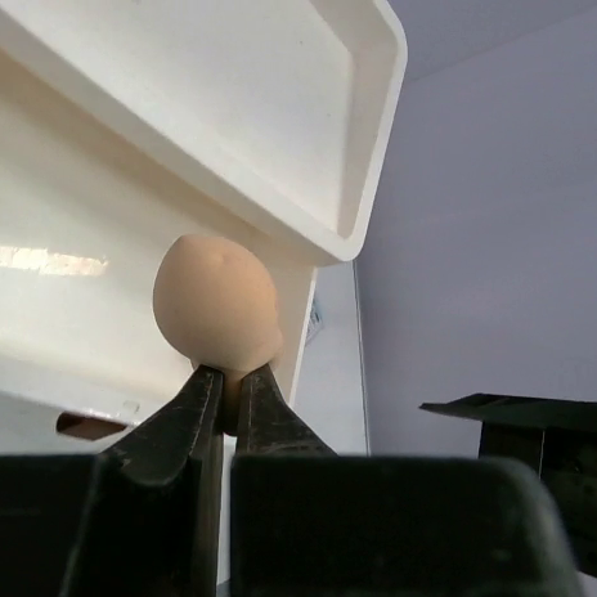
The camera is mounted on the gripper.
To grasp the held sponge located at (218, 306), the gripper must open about 1.6 inches.
